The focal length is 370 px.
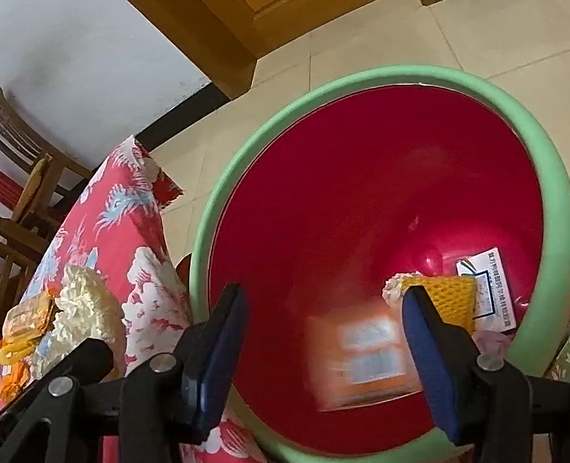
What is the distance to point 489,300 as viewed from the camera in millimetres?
319

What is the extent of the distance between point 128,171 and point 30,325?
20.3cm

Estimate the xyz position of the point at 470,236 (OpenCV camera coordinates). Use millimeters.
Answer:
(194, 8, 348)

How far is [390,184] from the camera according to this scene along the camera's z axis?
0.308 metres

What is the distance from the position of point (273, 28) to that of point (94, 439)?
5.242 feet

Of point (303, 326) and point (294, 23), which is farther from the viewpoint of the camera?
point (294, 23)

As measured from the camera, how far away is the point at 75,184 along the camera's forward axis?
200.6 cm

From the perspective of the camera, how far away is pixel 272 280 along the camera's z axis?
1.025 ft

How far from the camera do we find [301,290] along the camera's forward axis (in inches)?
13.25

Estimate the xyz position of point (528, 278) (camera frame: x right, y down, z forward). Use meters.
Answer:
(0.234, 0.051, 0.295)

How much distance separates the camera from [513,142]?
15.4 cm

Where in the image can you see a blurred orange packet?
[362,358]

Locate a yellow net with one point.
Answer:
(445, 299)

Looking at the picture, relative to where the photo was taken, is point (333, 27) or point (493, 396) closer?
point (493, 396)

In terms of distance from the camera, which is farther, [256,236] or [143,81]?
[143,81]

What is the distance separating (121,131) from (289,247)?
1.700 m

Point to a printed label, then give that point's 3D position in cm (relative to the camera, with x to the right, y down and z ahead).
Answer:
(490,287), at (20.4, 6.1, 32.3)

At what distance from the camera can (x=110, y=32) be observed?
3.955ft

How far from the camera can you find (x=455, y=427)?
0.064 meters

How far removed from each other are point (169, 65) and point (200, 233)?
1.361 meters
